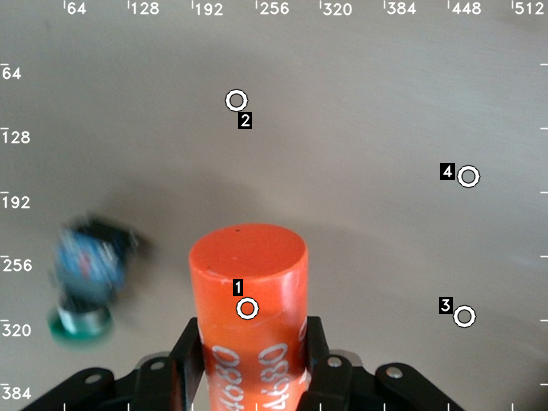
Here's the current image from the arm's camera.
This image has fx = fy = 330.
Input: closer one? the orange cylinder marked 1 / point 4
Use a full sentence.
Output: Comparing how far the orange cylinder marked 1 and point 4 are from the camera, the nearer is the orange cylinder marked 1.
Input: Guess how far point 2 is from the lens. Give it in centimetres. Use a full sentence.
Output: Judging by eye, point 2 is 18.8 centimeters from the camera.
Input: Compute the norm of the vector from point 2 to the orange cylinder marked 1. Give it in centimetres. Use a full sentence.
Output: As the crow flies, point 2 to the orange cylinder marked 1 is 11.9 centimeters.
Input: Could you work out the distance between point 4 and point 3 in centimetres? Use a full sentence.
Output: In the real scene, point 4 and point 3 are separated by 10.2 centimeters, point to point.
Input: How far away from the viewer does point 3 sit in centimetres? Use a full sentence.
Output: The camera is separated from point 3 by 23.0 centimeters.
